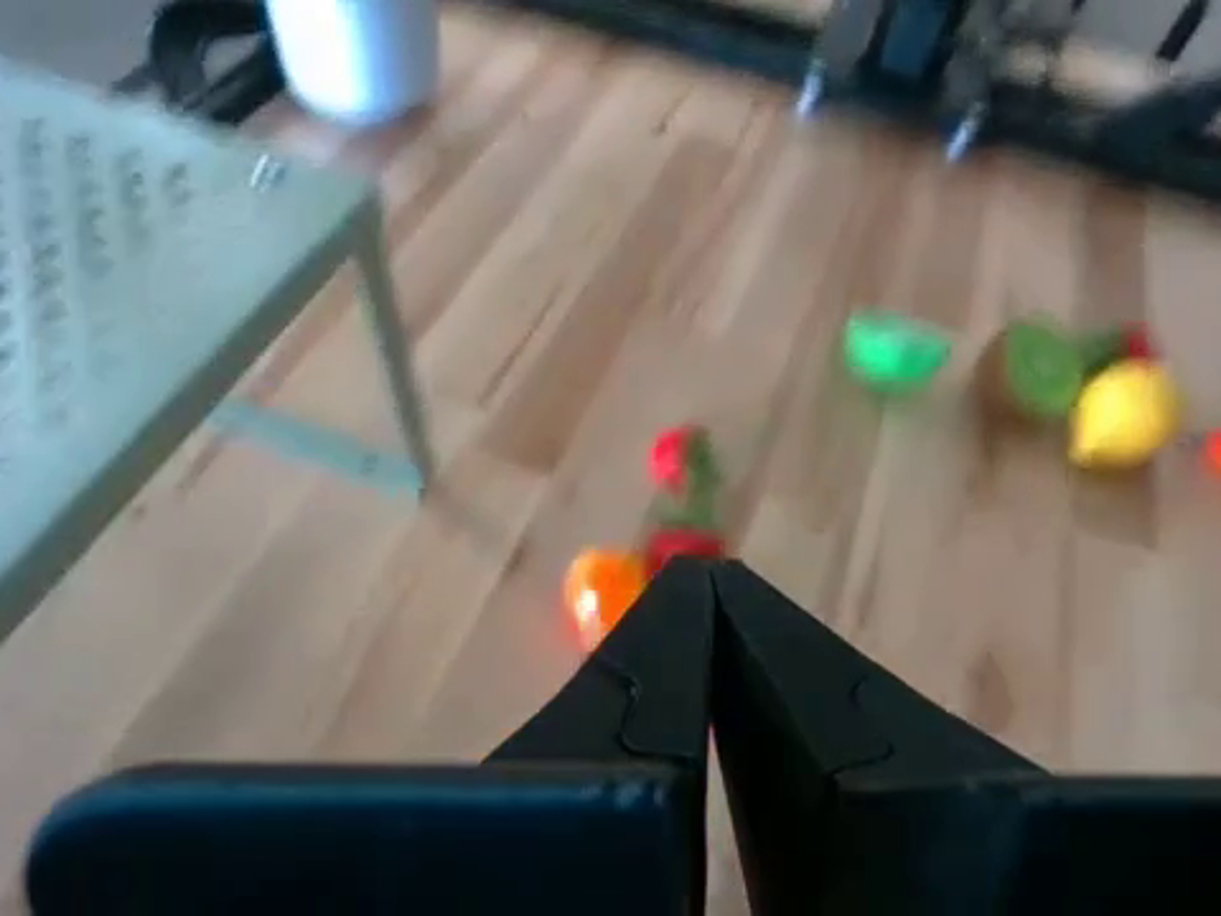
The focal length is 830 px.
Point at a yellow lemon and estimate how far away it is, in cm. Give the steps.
Pixel: (1125, 408)
Endpoints: (1123, 362), (1123, 466)
Span in pixels = 466 - 362 = 104 px
Real span: about 4.9 cm
Distance from the camera = focal length * real span / span in pixels = 830 * 4.9 / 104 = 39.1 cm
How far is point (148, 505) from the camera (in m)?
0.34
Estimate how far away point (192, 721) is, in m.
0.28
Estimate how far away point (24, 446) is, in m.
0.17
